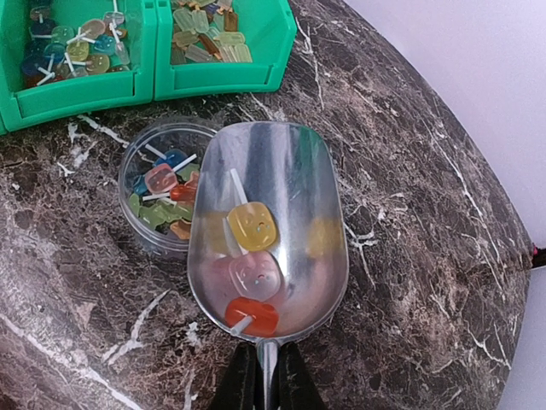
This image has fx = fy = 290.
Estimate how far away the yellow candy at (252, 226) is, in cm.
11.5
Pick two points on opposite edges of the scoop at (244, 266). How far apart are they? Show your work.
Actual size ~ 5.8 cm
Edge pixels: (188, 266), (347, 266)
Size in the image = 347 - 188 = 159 px
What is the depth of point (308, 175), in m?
0.12
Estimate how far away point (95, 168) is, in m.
0.20
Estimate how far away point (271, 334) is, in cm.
8.8
